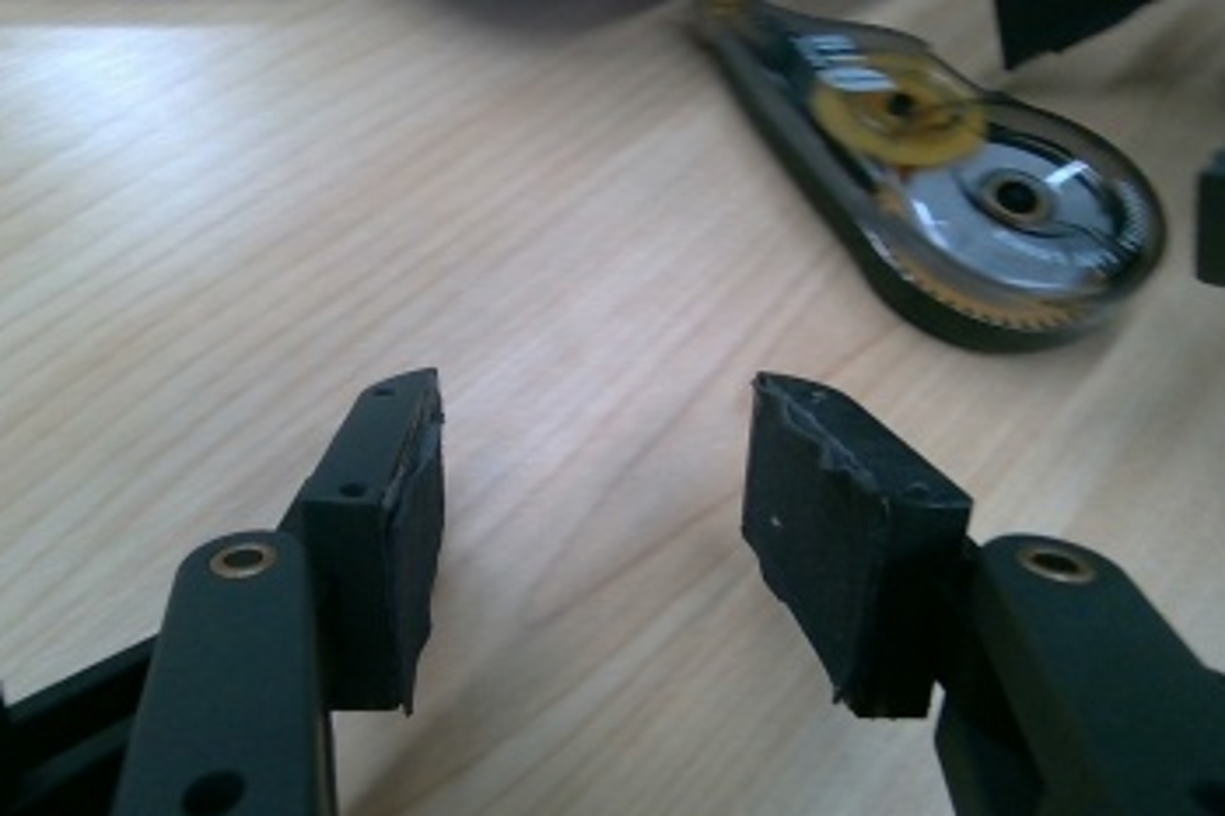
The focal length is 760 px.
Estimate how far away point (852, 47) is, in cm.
14.6
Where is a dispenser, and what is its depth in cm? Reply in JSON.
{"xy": [971, 176], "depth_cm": 13.2}
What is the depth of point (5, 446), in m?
0.115
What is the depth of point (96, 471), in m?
0.113
